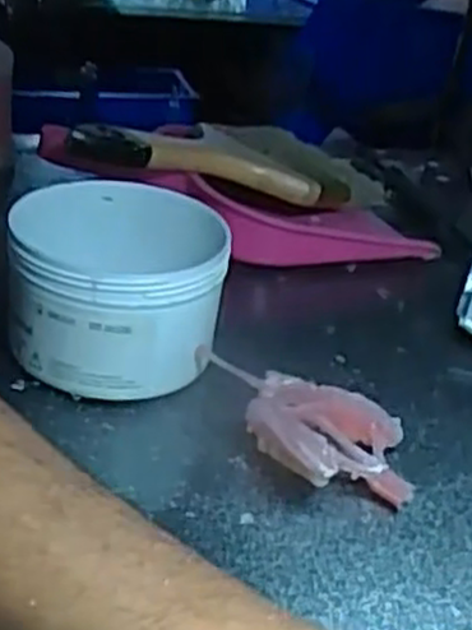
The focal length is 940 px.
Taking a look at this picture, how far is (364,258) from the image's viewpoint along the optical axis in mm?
538

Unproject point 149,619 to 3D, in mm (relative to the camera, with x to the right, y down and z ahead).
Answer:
(-19, 68, 203)

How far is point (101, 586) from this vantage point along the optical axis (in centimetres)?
20.8

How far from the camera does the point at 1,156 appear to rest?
58.0 centimetres

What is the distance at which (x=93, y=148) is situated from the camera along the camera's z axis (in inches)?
18.55

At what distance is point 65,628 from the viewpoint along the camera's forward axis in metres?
0.206

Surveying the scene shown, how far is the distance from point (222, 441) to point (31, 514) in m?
0.158

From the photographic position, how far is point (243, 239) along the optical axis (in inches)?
20.08

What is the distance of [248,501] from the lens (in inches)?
13.54

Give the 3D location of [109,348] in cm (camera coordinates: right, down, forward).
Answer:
(-5.0, 1.4, 36.7)

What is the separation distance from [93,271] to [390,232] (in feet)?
0.786

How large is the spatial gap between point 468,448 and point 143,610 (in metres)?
0.223

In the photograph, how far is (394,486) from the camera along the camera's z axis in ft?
1.155

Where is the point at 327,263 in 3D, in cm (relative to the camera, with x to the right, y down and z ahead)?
(4.9, -2.7, 52.8)

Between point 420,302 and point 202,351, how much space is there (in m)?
0.162

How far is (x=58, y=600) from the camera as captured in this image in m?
0.208
